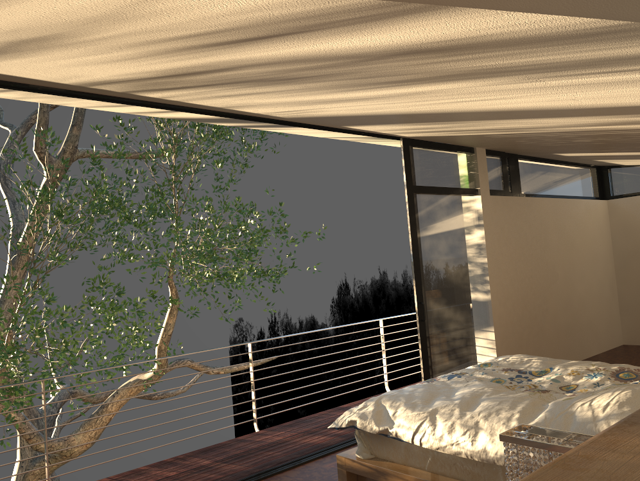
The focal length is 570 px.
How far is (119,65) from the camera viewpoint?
2631mm

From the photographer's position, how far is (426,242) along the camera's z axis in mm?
5135

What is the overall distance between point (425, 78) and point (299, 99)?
3.07 feet

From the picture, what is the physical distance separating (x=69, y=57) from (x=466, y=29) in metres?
1.70

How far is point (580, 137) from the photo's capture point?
4.65 meters

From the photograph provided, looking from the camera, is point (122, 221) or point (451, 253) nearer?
point (451, 253)

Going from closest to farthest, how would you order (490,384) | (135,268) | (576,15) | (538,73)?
(576,15) → (538,73) → (490,384) → (135,268)

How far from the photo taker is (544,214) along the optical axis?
645cm

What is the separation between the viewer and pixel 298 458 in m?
4.15

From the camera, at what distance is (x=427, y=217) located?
518 centimetres

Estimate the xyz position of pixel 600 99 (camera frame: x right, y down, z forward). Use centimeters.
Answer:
(153, -77, 298)

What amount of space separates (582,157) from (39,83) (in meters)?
5.70

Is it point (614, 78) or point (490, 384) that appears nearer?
point (614, 78)

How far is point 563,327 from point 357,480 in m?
4.12

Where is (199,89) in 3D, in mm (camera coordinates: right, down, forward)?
(-649, -822, 3126)

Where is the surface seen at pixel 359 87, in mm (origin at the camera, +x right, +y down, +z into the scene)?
(204, -789, 2917)

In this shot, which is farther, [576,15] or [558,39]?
[558,39]

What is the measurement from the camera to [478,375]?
363cm

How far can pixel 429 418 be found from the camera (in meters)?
2.95

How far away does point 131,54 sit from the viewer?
7.97 ft

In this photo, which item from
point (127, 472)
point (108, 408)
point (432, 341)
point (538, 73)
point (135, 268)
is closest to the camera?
point (538, 73)

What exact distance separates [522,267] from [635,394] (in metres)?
3.75

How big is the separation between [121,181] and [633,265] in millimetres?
6834
